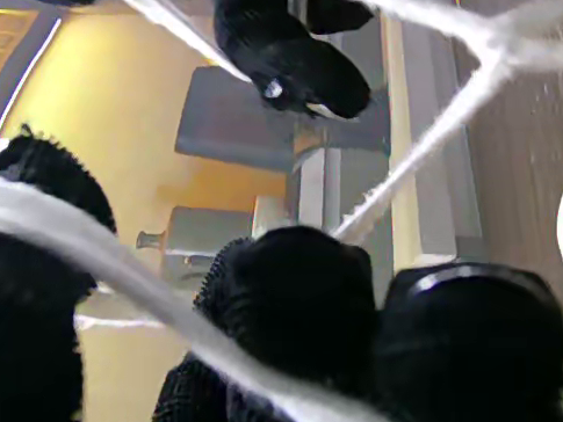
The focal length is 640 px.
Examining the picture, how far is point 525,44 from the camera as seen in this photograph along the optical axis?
0.126 metres

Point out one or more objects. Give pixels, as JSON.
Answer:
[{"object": "lace", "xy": [294, 400]}]

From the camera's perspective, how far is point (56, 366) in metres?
0.070

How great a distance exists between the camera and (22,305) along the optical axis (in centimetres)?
6.9

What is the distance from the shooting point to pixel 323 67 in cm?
18.3

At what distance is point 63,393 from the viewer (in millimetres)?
70

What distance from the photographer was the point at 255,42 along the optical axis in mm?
188

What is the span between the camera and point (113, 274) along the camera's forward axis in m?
0.081
